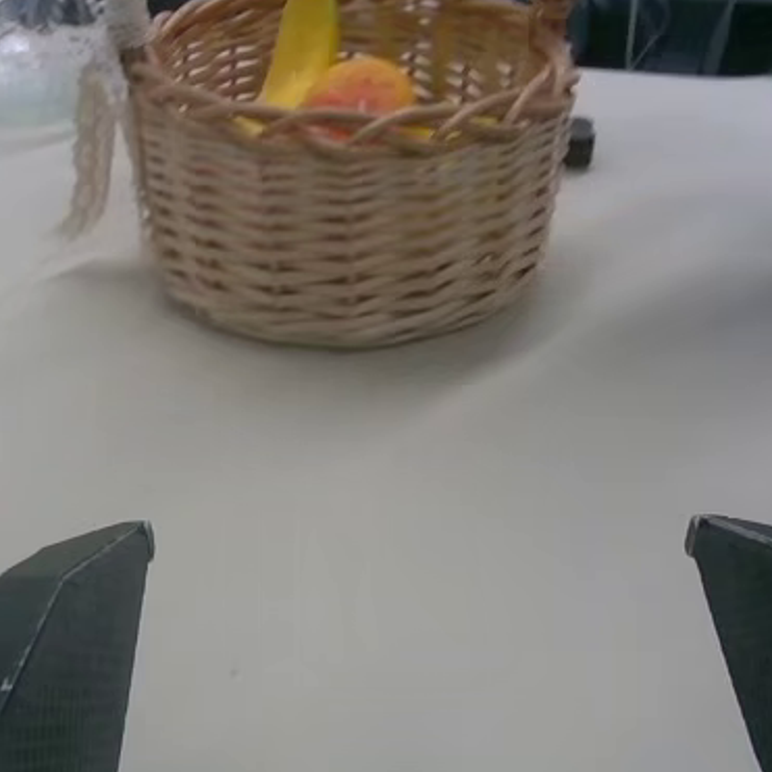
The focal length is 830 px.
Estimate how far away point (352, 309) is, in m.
0.328
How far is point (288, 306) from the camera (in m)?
0.331
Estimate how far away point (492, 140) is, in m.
0.296
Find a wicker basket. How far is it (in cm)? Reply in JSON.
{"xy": [400, 229], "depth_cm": 30.7}
